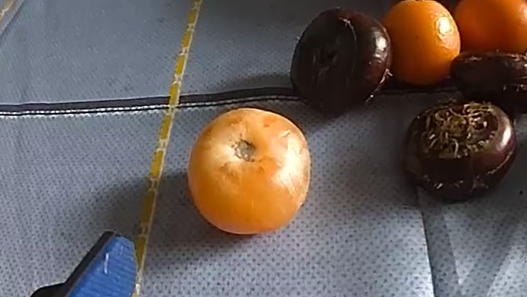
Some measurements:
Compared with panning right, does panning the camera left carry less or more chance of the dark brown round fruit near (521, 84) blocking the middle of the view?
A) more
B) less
B) less
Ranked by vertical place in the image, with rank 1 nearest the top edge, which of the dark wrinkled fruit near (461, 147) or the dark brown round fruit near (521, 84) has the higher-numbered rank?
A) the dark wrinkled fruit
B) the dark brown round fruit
A) the dark wrinkled fruit
